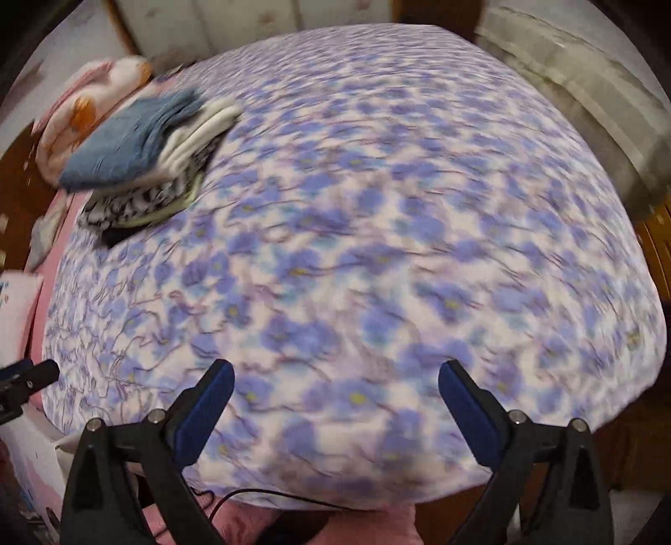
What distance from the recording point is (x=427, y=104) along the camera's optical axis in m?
0.40

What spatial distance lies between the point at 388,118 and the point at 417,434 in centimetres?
49.0

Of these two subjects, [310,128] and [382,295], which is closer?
[382,295]

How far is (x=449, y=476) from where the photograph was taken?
0.666 ft

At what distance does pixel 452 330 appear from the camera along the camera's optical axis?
253mm

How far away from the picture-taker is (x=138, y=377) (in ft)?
0.88

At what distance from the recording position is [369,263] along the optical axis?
0.958 ft

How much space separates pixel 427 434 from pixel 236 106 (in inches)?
26.91

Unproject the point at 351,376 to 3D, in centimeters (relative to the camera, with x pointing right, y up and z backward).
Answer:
(1.5, -8.9, -25.0)

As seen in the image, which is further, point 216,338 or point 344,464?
point 216,338

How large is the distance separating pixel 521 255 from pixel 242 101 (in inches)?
27.62

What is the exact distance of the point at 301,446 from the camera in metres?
0.23

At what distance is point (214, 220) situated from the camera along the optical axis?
1.145 ft

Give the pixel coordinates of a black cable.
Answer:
[262, 491]

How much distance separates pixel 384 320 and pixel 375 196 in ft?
0.55

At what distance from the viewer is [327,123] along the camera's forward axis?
402 millimetres

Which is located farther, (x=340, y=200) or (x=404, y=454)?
(x=340, y=200)

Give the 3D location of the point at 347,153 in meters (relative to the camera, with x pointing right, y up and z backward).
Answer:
(0.018, 0.213, -0.363)
